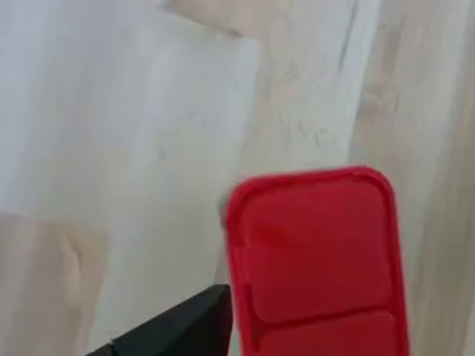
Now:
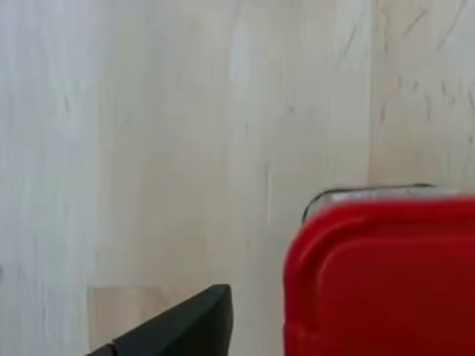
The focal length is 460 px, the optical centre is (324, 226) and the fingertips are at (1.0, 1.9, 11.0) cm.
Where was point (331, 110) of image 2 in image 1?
[219, 123]
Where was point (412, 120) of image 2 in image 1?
[274, 143]
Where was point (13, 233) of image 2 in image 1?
out of view
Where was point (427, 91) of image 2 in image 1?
[288, 126]
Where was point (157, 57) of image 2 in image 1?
[96, 54]
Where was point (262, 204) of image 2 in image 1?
[155, 178]
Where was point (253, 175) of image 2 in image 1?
[152, 159]
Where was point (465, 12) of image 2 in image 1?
[323, 79]
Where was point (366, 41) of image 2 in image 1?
[253, 82]
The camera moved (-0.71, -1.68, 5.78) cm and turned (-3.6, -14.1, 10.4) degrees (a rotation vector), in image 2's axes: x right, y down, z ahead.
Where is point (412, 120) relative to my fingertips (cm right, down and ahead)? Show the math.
Match in image 1: (274, 143)
Lens distortion: small
Without the rotation = (274, 143) rotated by (3.6, 14.1, -10.4) degrees = (370, 113)
Disparity in x = 370 − 412 = -42 px
Pixels from centre = 370 − 324 = 46 px
Depth = (focal length × move right − pixels from centre × move ahead) / disparity = (460 × (-0.71) − 46 × 5.78) / (-42) = (-326.6 − 265.88) / (-42) = -592.48 / (-42) = 14.1 cm
Right of the camera = (x − centre x) × depth / focal length = (412 − 324) × 14.1 / 460 = 2.7 cm
Down from the camera = (y − centre y) × depth / focal length = (120 − 226) × 14.1 / 460 = -3.2 cm
From the fingertips = (right, down, depth) − fingertips = (2.7, -3.2, 14.1) − (1.0, 1.9, 11.0) = (1.7, -5.1, 3.1) cm
Would the fingertips close on that exact spot? no
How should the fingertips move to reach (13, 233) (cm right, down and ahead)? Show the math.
Match in image 1: out of view, so can't triangulate
Depth by eye ≈ 14.0 cm
Right of the camera = (x − centre x) × depth / focal length = (13 − 324) × 14.0 / 460 = -9.5 cm
Down from the camera = (y − centre y) × depth / focal length = (233 − 226) × 14.0 / 460 = 0.2 cm
From the fingertips = (right, down, depth) − fingertips = (-9.5, 0.2, 14.0) − (1.0, 1.9, 11.0) = (-10.5, -1.7, 3.0) cm
Would the fingertips close on that exact spot? no
